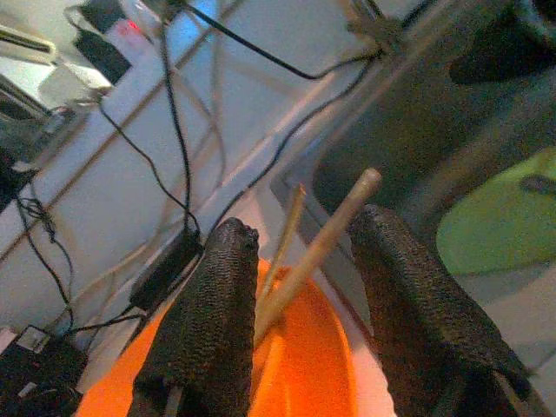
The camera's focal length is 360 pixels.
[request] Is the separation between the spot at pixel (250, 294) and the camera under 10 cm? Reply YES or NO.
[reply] YES
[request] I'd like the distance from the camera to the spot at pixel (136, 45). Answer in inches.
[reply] 19.3 in
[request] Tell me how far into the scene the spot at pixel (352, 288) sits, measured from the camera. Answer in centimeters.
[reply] 22.6 cm
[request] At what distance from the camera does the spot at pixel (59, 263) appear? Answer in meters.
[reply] 0.533 m
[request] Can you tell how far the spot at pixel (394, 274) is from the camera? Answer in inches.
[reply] 2.8 in
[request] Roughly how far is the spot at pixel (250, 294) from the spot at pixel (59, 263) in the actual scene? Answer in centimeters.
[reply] 56.4 cm
